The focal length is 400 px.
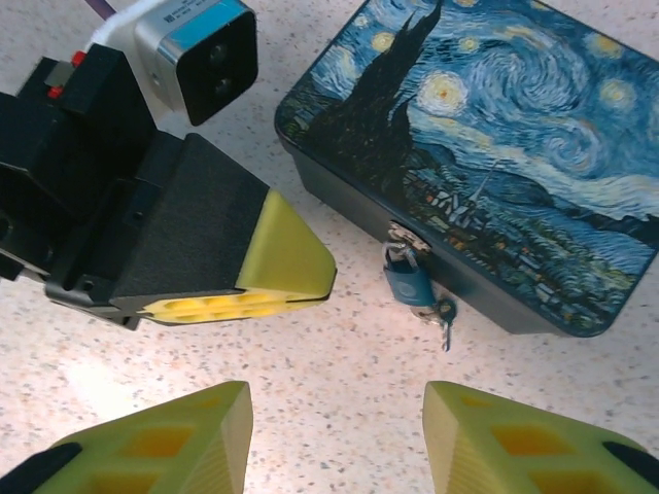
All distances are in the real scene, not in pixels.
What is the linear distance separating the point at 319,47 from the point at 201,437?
0.915 ft

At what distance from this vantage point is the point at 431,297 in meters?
0.224

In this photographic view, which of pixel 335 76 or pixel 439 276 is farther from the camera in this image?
pixel 439 276

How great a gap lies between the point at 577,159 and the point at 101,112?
0.183 m

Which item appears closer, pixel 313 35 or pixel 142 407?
pixel 142 407

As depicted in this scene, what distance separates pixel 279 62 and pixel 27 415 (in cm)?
27.9

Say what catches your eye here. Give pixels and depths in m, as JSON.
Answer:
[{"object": "small dark key", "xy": [446, 317], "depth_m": 0.236}, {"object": "tiny bluish-teal padlock", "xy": [409, 279], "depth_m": 0.217}, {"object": "rectangular tin", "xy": [494, 122], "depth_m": 0.181}]

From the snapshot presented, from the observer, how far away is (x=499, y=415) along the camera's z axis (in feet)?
0.237

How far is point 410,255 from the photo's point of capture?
0.671 ft

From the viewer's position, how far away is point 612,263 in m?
0.162

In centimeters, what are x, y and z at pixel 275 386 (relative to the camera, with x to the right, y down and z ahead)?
(-3.3, 7.9, 23.6)

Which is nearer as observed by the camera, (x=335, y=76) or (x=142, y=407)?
(x=335, y=76)

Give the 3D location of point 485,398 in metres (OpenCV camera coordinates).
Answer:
(0.030, 0.029, 0.079)

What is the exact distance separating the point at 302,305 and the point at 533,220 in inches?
4.08

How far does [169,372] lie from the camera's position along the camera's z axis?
242 mm

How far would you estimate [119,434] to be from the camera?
0.068 m

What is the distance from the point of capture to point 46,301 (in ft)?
0.847

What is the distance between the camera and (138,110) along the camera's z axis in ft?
0.423
